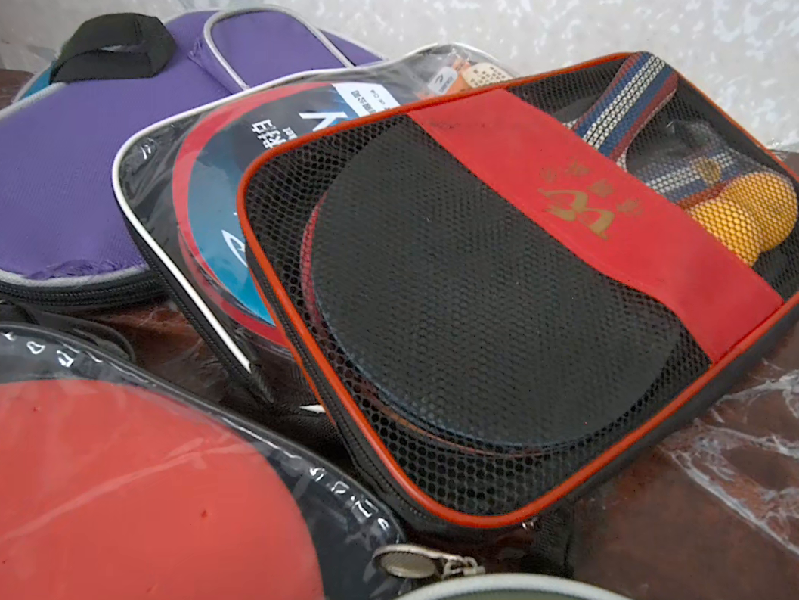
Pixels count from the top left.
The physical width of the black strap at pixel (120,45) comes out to 4 cm.
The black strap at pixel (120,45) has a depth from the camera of 28 cm.
